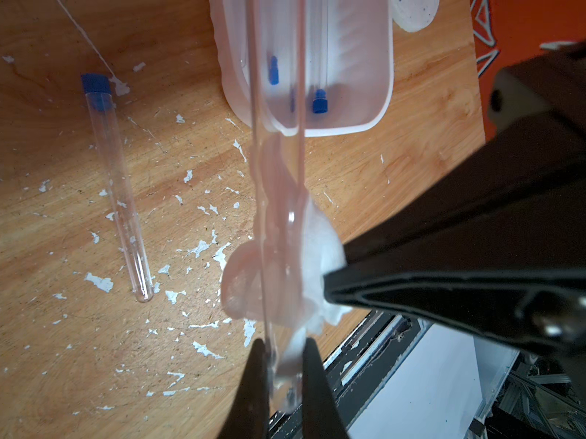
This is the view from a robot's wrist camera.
the white tray at <359, 122> range from camera (cm) = 23.3
distance between the white tray at <359, 122> and the surface at <112, 183> (cm) = 21.5
greater camera distance (the surface at <267, 360>, the surface at <463, 113>) = surface at <463, 113>
distance camera to the surface at <494, 369> (cm) = 66.8
the surface at <112, 183> depth from viewpoint (cm) = 18.5
camera depth of the surface at <68, 171> (cm) = 17.0
the surface at <125, 259> observed depth (cm) = 19.6
camera depth of the surface at <106, 246> (cm) = 18.8
